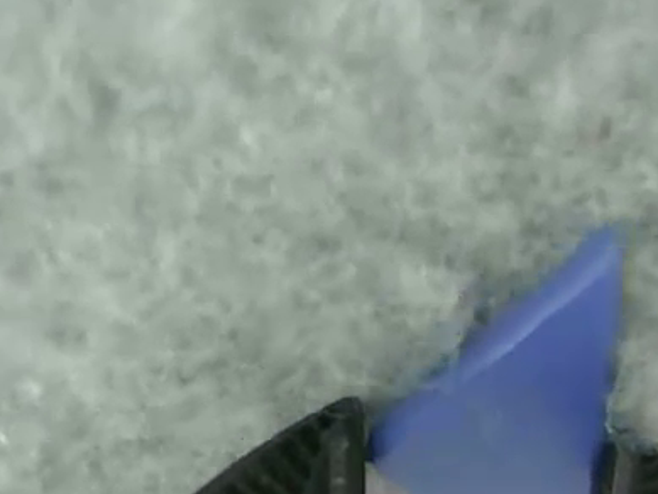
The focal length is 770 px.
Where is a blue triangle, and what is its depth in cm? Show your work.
Pixel: (494, 444)
Edges: (402, 399), (604, 423)
Size in pixels = sqrt((604 - 402)^2 + (423 - 399)^2) = 203 px
Physical size: about 3.1 cm
Depth = focal length * physical size / size in pixels = 770 * 3.1 / 203 = 11.8 cm
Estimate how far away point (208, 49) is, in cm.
9.5
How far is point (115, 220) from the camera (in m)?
0.107
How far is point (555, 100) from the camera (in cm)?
9.7
